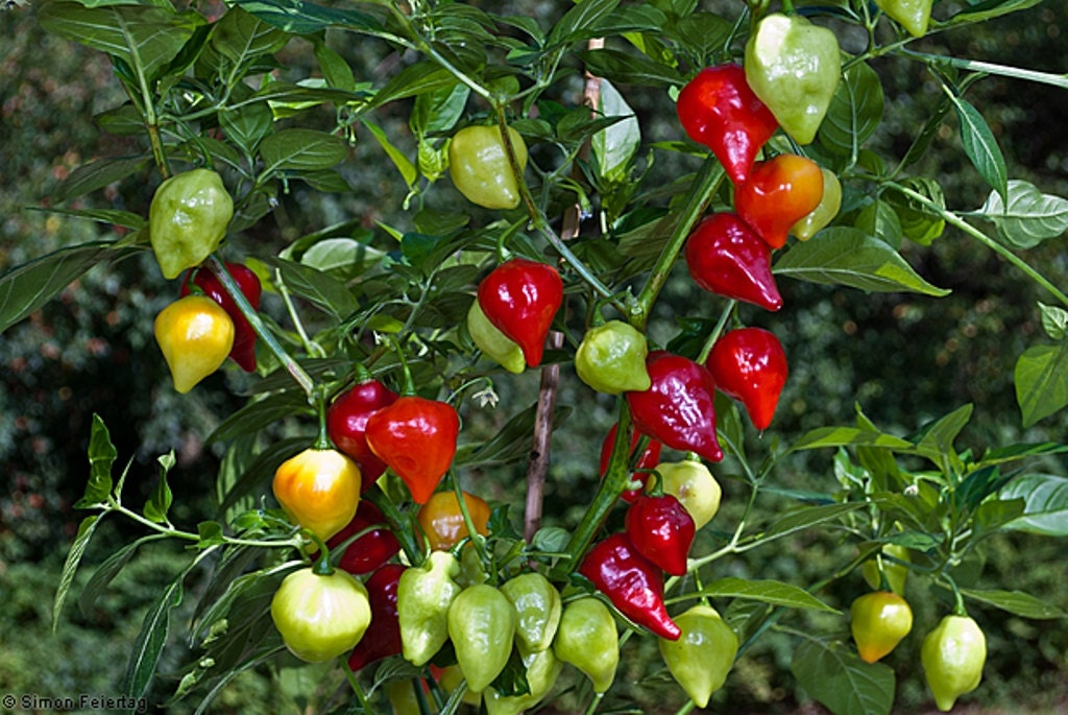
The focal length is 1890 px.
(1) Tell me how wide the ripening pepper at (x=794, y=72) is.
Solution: around 2.4 centimetres
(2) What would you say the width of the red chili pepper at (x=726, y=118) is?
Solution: around 2.0 centimetres
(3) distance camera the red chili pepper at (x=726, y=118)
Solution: around 48.2 centimetres
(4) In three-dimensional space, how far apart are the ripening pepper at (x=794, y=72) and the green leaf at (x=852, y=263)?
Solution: around 8.4 centimetres
